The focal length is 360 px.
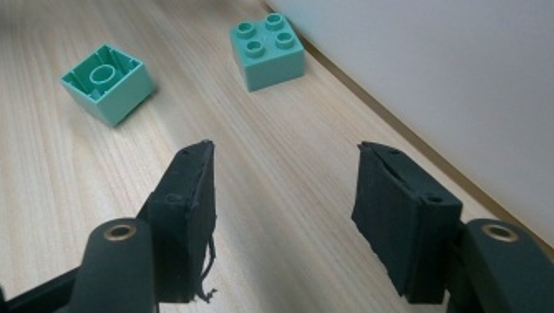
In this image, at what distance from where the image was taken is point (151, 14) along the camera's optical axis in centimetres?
23.4

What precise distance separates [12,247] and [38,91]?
0.096m

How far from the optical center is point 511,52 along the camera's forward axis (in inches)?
3.99

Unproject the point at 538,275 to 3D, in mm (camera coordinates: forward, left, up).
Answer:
(60, -41, -19)

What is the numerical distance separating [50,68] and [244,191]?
15.2 cm

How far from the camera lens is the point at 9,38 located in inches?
9.07

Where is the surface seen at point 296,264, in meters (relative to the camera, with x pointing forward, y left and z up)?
(0.141, -0.007, -0.042)

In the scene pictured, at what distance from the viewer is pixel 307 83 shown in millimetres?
192

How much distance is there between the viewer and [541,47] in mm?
94

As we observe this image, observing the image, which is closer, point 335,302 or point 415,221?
point 415,221

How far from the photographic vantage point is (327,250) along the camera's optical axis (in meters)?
0.143

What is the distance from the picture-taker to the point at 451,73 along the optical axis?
12.2 cm

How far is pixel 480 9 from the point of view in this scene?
0.100 meters

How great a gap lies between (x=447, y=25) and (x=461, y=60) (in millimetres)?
12

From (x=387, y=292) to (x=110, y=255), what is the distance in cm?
10.6

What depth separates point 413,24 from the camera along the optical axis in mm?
125

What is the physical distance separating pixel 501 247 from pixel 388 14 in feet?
0.313

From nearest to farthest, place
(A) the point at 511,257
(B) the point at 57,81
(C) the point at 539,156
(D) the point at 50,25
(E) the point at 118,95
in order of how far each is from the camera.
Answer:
(A) the point at 511,257 → (C) the point at 539,156 → (E) the point at 118,95 → (B) the point at 57,81 → (D) the point at 50,25

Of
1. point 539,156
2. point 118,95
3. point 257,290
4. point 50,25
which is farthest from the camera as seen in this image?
point 50,25

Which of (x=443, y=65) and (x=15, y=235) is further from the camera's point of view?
(x=15, y=235)

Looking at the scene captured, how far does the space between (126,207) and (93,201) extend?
0.017 m

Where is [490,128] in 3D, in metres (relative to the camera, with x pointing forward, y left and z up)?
(0.124, -0.071, 0.009)
